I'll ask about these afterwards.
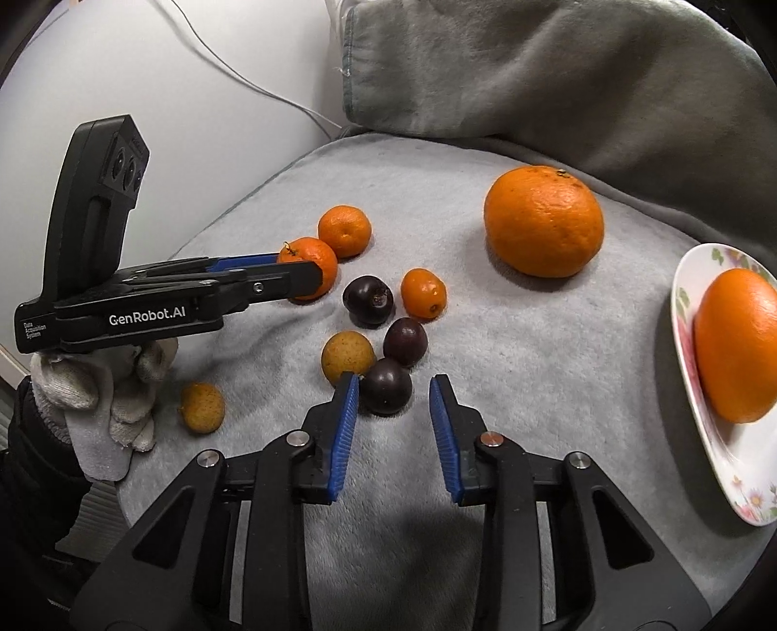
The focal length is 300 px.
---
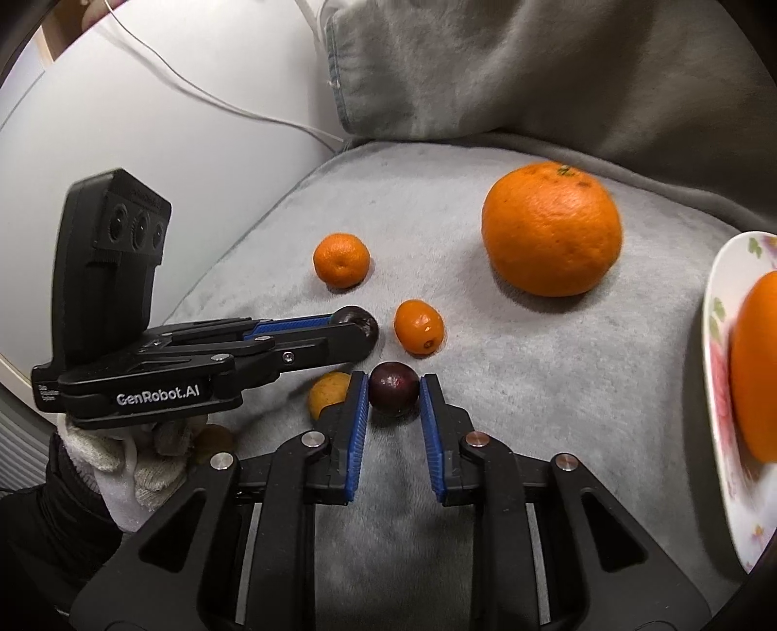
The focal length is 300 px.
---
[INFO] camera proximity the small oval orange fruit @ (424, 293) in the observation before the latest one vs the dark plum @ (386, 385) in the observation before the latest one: the dark plum
